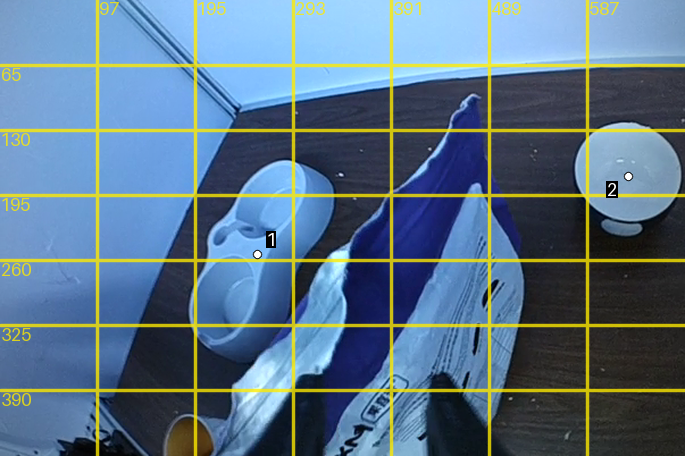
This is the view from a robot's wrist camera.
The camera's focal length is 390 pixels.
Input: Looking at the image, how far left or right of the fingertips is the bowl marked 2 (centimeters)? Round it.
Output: right 27
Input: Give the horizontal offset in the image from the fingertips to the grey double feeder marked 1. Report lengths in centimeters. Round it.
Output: left 15
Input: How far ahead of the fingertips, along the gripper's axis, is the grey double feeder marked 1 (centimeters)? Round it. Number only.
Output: 35
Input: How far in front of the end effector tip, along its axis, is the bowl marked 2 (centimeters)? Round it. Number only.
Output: 25
